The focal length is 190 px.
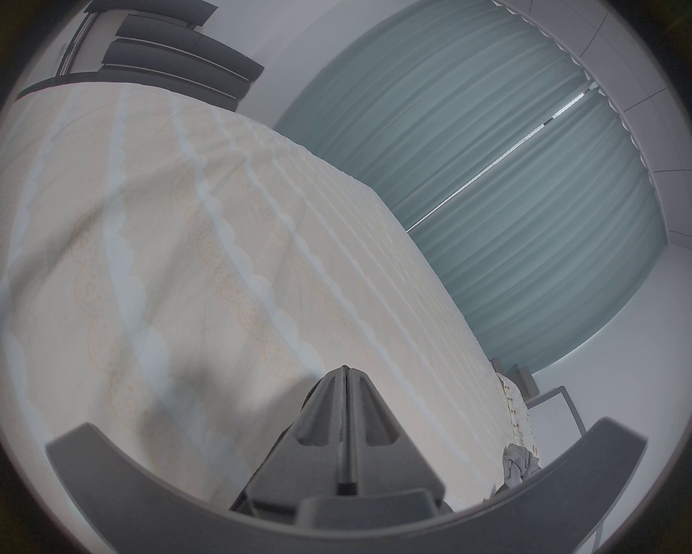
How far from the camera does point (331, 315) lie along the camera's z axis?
0.16 m

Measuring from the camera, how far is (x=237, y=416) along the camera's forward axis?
0.07 m

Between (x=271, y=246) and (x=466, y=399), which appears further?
(x=466, y=399)

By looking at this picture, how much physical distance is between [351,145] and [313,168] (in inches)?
47.46

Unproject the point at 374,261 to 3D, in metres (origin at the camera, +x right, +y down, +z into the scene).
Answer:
(0.052, -0.027, 0.324)

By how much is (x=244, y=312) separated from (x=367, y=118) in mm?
1676

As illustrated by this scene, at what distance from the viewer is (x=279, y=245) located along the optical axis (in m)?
0.17

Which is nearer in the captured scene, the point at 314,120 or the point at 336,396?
the point at 336,396

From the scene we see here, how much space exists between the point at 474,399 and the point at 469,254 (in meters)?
1.09

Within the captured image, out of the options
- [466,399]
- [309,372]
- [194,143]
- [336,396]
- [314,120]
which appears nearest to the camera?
[336,396]

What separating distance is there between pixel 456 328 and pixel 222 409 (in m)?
0.73

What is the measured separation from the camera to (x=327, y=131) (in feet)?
4.45

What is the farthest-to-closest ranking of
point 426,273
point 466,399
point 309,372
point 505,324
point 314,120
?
point 314,120 → point 505,324 → point 426,273 → point 466,399 → point 309,372

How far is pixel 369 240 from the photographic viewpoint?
1.243 feet

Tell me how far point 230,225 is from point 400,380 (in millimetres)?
221

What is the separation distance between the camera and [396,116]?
1094mm

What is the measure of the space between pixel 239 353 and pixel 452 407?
0.32 meters

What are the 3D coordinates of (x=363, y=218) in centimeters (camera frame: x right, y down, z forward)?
(4.7, -14.7, 45.6)

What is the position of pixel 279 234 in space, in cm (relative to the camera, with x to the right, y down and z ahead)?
(-6.3, -4.1, 17.4)

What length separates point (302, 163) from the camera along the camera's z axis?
1.219 ft

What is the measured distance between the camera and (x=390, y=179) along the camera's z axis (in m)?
1.25

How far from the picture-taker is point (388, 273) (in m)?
0.34

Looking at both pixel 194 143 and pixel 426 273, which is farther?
pixel 426 273
